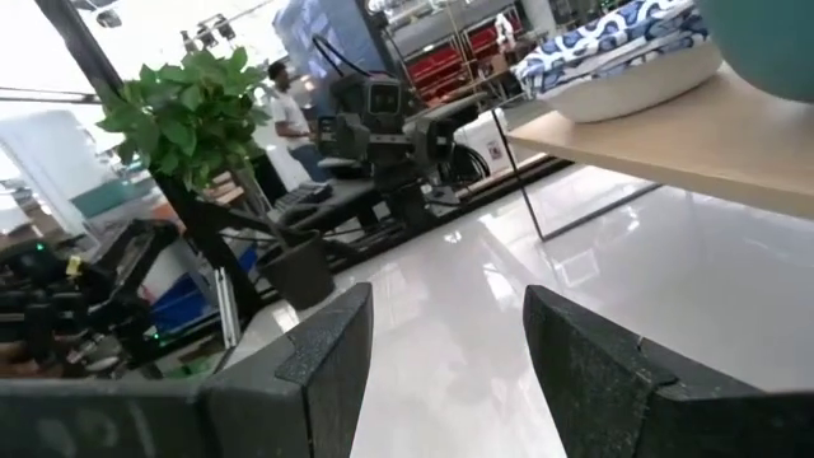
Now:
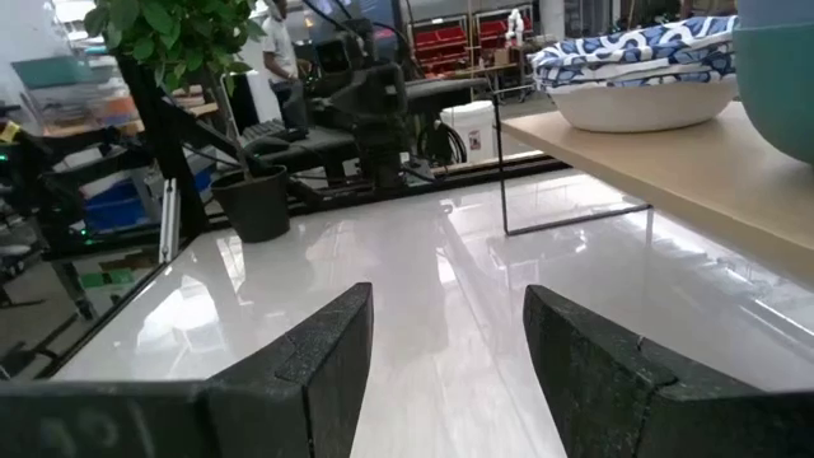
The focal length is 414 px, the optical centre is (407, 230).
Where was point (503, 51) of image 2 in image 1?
[498, 57]
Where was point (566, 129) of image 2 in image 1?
[569, 126]
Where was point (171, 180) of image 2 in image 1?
[219, 269]
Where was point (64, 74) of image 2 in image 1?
[113, 197]
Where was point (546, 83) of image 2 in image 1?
[534, 91]
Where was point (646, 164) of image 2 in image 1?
[651, 145]
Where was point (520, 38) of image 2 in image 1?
[512, 40]
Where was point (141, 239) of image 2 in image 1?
[208, 329]
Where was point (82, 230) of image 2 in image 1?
[154, 335]
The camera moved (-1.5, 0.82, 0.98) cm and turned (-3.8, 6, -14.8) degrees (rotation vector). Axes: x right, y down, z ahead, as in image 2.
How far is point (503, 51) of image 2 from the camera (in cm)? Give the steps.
Same point in image 1: (498, 57)
Lens distortion: small
With the camera's turn undone = (498, 57) rotated by (3.8, -6, 14.8) degrees = (500, 52)
Parallax in x = 500 − 503 = -3 px, too small to triangulate
Estimated depth ≈ 352.7 cm
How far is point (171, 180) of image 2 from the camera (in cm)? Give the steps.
Same point in image 1: (219, 269)
Lens distortion: small
With the camera's turn undone = (219, 269) rotated by (3.8, -6, 14.8) degrees = (164, 185)
Parallax in x = 164 − 171 = -7 px, too small to triangulate
Estimated depth ≈ 66.6 cm
